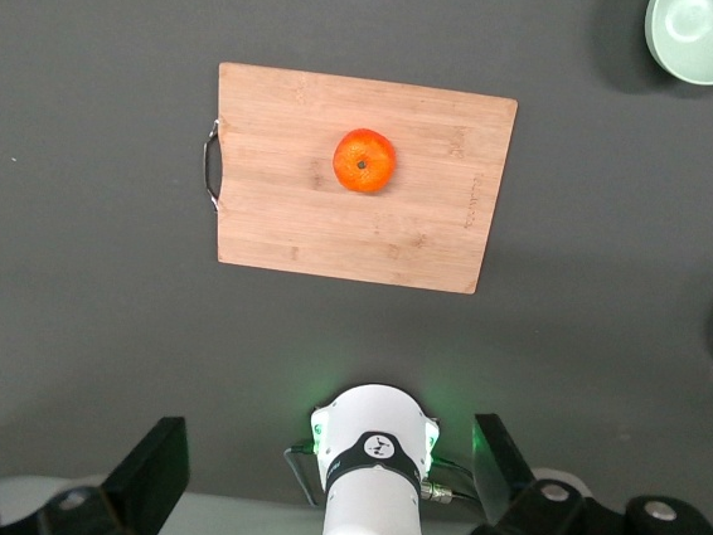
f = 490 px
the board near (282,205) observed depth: 588 mm.
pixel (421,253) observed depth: 604 mm.
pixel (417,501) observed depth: 585 mm.
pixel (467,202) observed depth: 574 mm.
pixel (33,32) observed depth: 537 mm.
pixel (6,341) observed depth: 698 mm.
